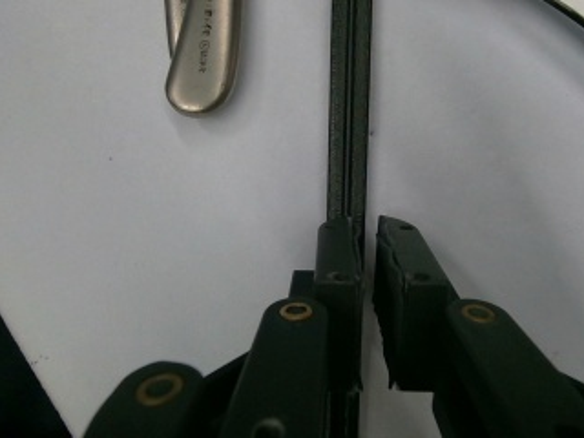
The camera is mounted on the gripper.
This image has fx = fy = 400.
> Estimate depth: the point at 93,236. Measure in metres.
Depth: 0.121 m.
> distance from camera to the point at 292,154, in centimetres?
It's roughly 11.6 cm from the lens.
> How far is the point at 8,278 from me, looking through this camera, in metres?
Maybe 0.124 m.
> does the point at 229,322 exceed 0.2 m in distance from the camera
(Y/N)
N
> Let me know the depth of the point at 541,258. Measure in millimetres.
It's roughly 107 mm from the lens.
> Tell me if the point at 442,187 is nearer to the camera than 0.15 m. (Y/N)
Y
